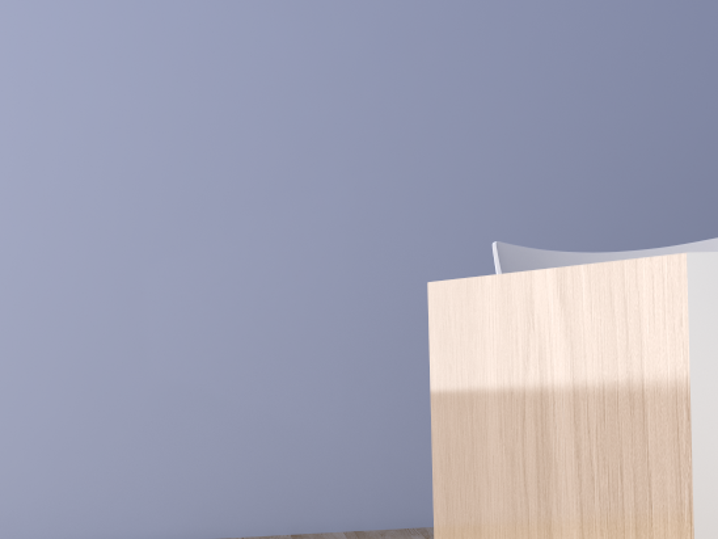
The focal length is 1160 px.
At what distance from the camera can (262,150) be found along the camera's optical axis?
350cm

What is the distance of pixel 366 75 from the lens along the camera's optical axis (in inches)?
139

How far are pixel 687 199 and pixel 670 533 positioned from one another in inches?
116

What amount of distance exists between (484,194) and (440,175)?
0.48 feet

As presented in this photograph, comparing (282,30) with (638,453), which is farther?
(282,30)

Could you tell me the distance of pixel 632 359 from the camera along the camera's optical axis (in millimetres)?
930

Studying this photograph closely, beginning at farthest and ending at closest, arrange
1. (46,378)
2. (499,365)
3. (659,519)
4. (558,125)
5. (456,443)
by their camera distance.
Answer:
(558,125), (46,378), (456,443), (499,365), (659,519)

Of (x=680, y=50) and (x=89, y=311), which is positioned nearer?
(x=89, y=311)

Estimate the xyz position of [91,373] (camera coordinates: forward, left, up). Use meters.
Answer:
(3.41, 0.78, -0.30)

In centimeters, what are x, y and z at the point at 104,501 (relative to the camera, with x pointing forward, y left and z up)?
(340, 75, -68)

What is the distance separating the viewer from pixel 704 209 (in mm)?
3663

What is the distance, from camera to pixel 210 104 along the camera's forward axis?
3481 mm

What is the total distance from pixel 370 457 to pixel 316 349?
0.36 m

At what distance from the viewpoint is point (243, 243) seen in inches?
137

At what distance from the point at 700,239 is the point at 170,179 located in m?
1.66

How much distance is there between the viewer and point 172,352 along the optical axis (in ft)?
11.3

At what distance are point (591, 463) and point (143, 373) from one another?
8.34 ft

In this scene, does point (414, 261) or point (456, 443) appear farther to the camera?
point (414, 261)

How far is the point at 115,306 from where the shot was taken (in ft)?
11.2

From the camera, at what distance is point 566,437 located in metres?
1.11

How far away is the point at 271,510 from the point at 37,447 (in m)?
0.71

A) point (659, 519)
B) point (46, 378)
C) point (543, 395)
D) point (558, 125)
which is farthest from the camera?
point (558, 125)

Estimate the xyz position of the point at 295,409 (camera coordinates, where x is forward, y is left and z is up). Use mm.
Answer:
(3483, 190, -421)
